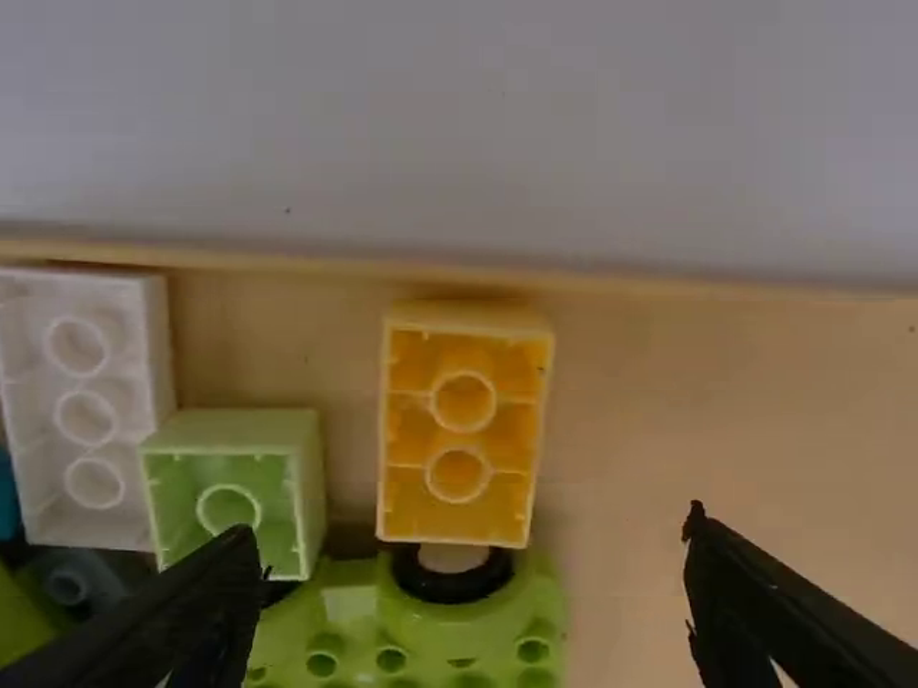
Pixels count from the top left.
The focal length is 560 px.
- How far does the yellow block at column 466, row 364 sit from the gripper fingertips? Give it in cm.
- The gap is 3 cm.
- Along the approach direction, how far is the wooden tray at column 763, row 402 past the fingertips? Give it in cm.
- 5 cm more.
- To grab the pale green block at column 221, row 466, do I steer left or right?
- From what I can see, left.
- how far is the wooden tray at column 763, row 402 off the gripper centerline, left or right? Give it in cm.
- Something like 7 cm right.
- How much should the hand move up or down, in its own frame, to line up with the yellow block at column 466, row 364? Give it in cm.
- Move 2 cm up.
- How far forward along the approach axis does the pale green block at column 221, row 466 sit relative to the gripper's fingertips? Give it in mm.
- Roughly 25 mm.
